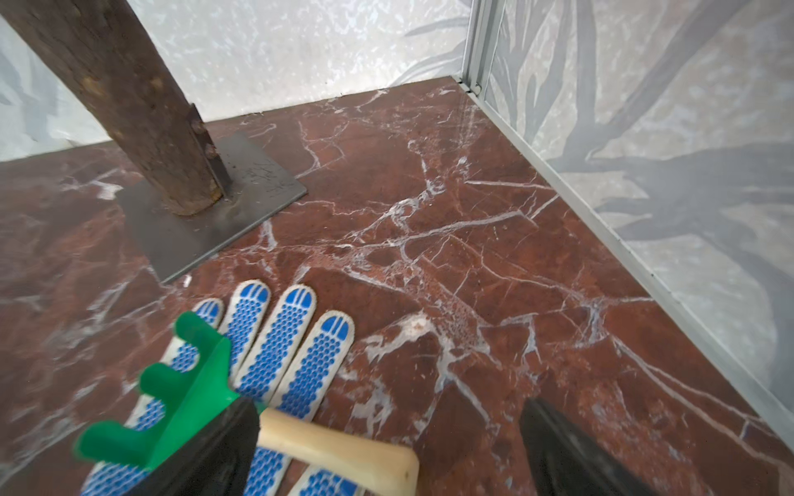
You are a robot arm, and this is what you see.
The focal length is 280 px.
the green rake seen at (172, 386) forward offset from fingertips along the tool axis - 5 centimeters
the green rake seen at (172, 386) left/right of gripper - left
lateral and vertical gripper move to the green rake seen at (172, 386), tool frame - left by 12 centimeters / down by 5 centimeters
